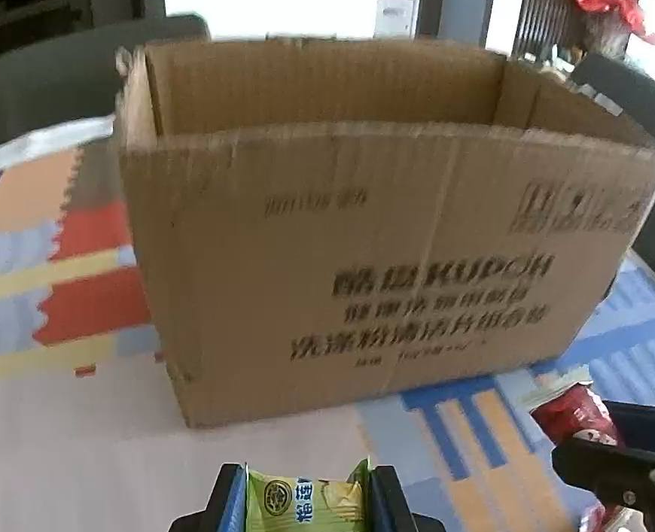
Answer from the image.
The distance between the lens and point column 187, row 324 is 0.159 meters.
From the lens, point column 368, row 410 is about 0.228 meters away.
In the real scene, point column 187, row 324 and point column 342, row 255 are separated by 0.060 meters, point to point.
The distance between the lens and point column 342, row 255 is 0.158 meters.
Of point column 244, row 117 and point column 109, row 226, the more distant from the viewpoint is point column 109, row 226.
The real-world distance between point column 368, row 410 and point column 244, row 117 is approximately 0.177 meters.
In camera coordinates, point column 438, row 352 has a depth of 0.215 meters.
